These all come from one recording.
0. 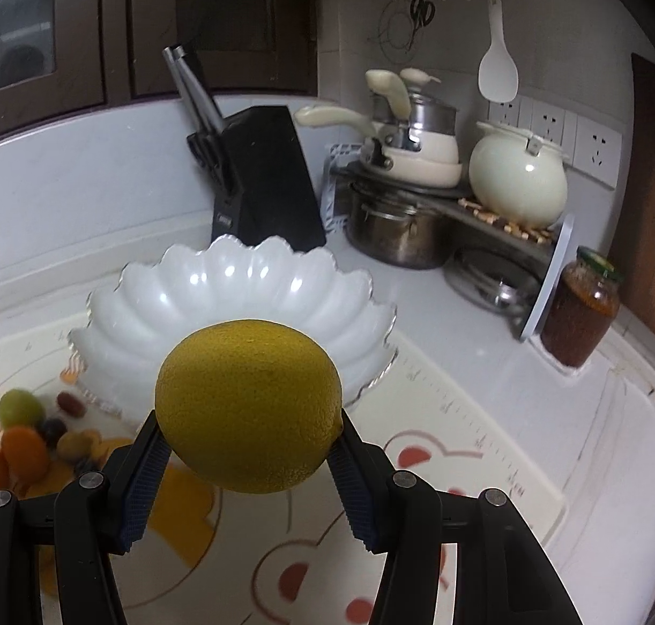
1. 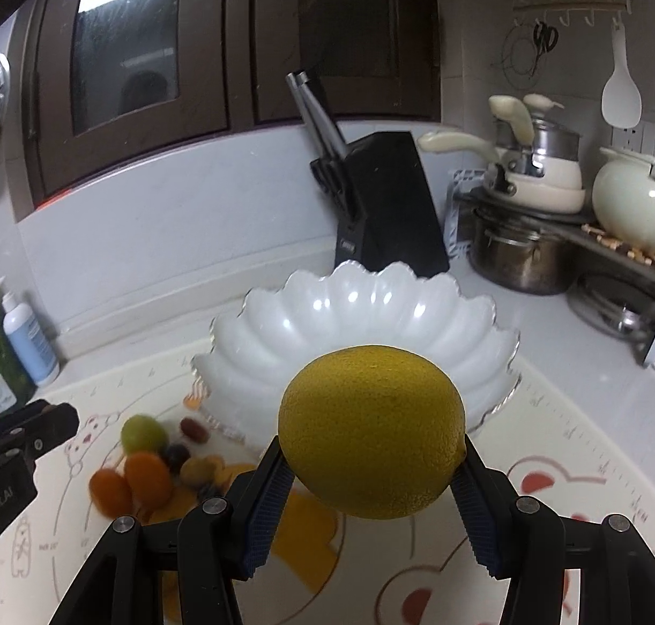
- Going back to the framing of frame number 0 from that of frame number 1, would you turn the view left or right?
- Right
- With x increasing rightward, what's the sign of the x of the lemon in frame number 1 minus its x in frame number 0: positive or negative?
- Positive
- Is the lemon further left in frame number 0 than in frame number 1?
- Yes
